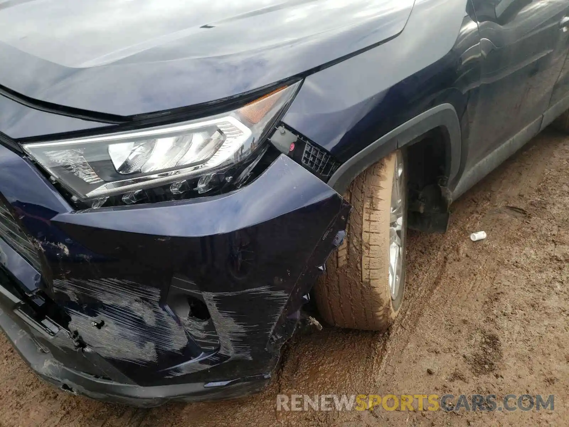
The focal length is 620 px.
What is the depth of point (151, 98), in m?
1.406
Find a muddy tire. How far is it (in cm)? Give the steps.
Pixel: (366, 254)
Endpoints: (350, 327), (389, 155)
Size in the image = sqrt((389 - 350)^2 + (327 - 155)^2) = 176 px
Real size: about 53.8 cm
Depth = focal length * real size / size in the image = 620 * 53.8 / 176 = 189.5 cm
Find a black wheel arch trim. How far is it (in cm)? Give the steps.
Pixel: (404, 139)
Endpoints: (328, 182), (460, 124)
Size in the image = sqrt((460 - 328)^2 + (182 - 124)^2) = 144 px
Real size: about 40.1 cm
Depth = focal length * real size / size in the image = 620 * 40.1 / 144 = 172.7 cm
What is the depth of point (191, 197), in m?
1.416
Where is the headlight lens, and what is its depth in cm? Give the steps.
Pixel: (159, 151)
Endpoints: (50, 173), (289, 103)
Size in the image = sqrt((289 - 50)^2 + (173 - 103)^2) = 249 px
Real size: about 56.7 cm
Depth = focal length * real size / size in the image = 620 * 56.7 / 249 = 141.2 cm
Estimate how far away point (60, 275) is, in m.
1.401
